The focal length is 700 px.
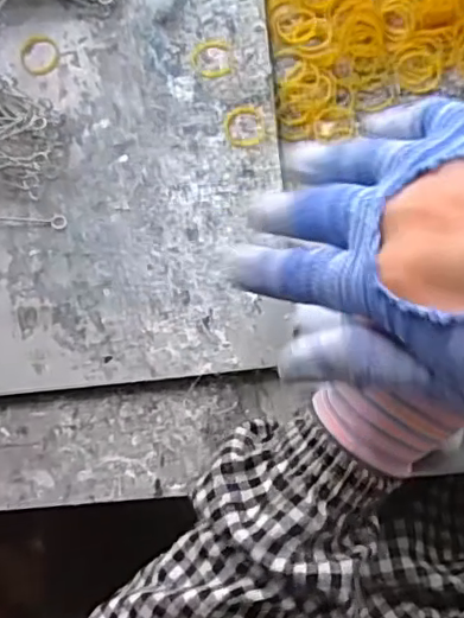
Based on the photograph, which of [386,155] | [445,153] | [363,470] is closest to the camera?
[445,153]

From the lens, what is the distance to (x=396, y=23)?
0.487 metres

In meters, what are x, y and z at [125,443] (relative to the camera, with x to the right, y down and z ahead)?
(-0.069, 0.088, 0.462)

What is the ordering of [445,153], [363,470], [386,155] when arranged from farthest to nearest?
1. [363,470]
2. [386,155]
3. [445,153]

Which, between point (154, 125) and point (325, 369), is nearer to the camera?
point (325, 369)

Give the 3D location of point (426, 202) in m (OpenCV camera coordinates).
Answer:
(0.066, -0.036, 0.233)

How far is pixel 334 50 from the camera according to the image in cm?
49.3

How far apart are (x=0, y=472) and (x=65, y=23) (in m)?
0.316

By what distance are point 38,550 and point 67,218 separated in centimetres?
74.3

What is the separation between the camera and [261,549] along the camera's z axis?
281 mm

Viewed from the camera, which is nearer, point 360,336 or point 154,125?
point 360,336

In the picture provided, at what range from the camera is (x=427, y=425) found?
28.7cm

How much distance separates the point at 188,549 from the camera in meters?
0.316

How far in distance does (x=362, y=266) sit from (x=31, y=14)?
1.262 feet

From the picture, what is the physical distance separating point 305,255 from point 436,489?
32.8 cm

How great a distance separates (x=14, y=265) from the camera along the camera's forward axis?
0.486 m

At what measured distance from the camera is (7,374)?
0.472 m

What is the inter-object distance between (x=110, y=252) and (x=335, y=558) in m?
0.267

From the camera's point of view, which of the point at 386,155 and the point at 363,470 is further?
the point at 363,470

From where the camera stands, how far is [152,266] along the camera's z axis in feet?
1.554

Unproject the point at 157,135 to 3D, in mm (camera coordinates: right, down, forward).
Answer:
(-50, -118, 491)

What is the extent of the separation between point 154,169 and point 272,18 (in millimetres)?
141

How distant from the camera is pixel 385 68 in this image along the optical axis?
1.600 ft
